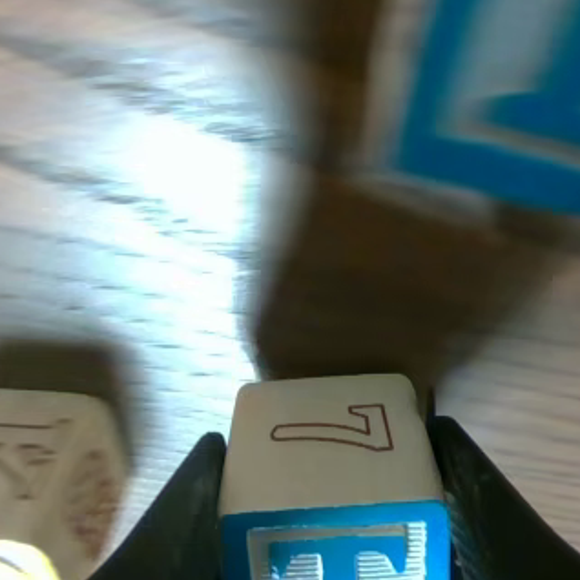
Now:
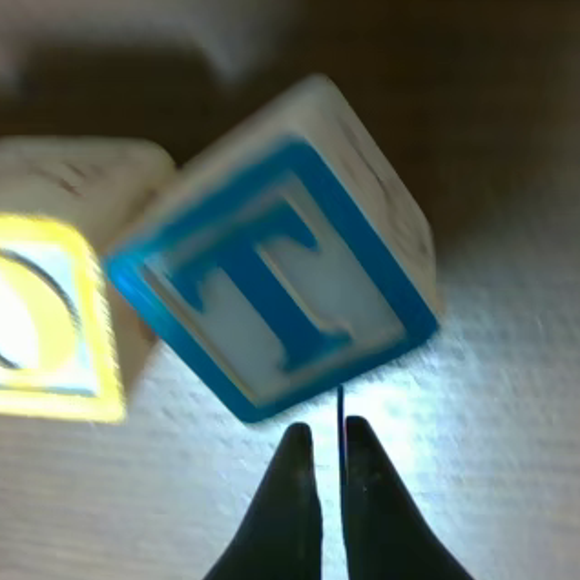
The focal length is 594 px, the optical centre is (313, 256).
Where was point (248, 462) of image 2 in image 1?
hidden
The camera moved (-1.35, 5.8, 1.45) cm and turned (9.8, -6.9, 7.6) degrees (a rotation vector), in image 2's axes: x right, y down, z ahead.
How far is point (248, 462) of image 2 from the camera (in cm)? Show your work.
In image 1: hidden, so can't triangulate
Depth by eye ≈ 12.3 cm
